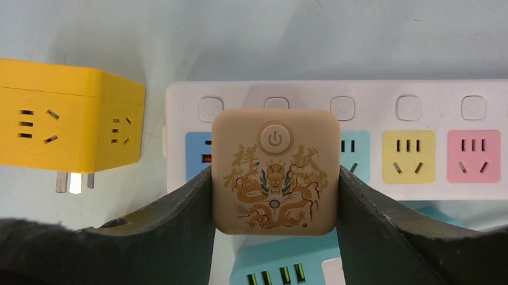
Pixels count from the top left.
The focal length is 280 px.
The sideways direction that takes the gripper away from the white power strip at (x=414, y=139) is left.
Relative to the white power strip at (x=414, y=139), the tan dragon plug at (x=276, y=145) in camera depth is closer.
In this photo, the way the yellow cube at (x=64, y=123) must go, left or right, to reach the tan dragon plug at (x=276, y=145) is right.
